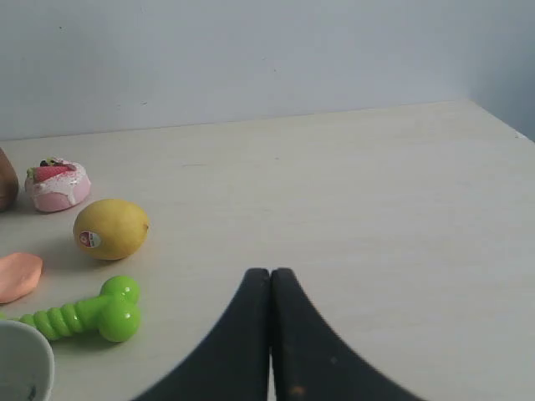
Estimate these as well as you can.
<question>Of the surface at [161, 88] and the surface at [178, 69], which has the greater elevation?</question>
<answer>The surface at [178, 69]</answer>
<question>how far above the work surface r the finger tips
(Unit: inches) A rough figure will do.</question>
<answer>7 inches</answer>
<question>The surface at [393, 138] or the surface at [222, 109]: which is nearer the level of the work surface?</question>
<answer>The surface at [393, 138]</answer>
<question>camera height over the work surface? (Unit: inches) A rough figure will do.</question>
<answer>11 inches</answer>
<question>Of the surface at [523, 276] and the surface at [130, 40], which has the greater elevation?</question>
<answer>The surface at [130, 40]</answer>
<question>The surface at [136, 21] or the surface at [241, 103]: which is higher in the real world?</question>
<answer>The surface at [136, 21]</answer>
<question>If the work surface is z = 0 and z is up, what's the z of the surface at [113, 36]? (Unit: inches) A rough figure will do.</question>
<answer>6 inches</answer>
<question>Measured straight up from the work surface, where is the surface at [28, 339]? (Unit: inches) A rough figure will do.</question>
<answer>2 inches</answer>
